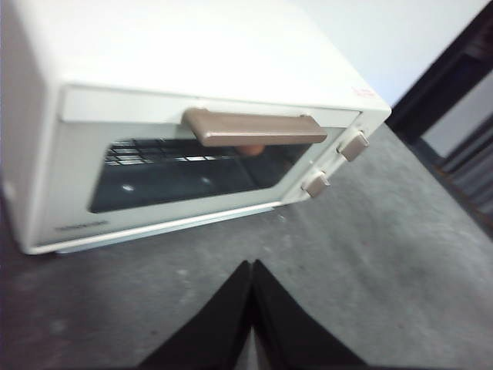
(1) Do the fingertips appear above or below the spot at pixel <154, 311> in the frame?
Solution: above
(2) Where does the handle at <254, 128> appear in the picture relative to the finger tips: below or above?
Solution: above
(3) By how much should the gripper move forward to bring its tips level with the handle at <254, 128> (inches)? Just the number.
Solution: 5.8
